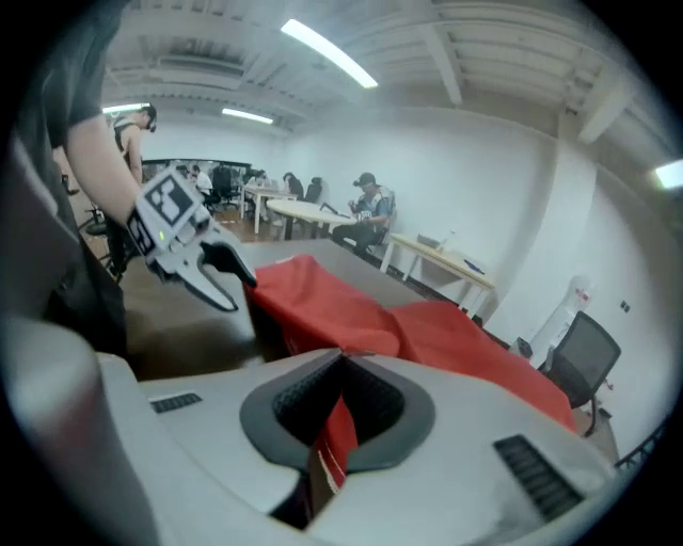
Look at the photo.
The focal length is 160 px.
Prompt: The surface at (381, 140) and the surface at (275, 234): which of them is farther from the lens?
Response: surface at (275, 234)

Prompt: Roughly how much farther back than the surface at (448, 173) is the surface at (353, 153) (meters)? A rough figure will do. Digits only.
Response: 0.9

Prompt: Is the surface at (412, 246) further away from the camera than the surface at (487, 288)?
Response: yes

Prompt: what depth is the surface at (423, 181) at
Use meters. A rough figure will do. Digits only.
Response: 2.0

Prompt: How much is the distance from the surface at (412, 246) to the surface at (381, 140) (meters)? A rough figure will do. Digits only.
Response: 2.1

Prompt: Estimate how far the surface at (423, 181) lies from the surface at (353, 153) in the physical scene. Use meters. A rough figure will do. Digits only.
Response: 1.4

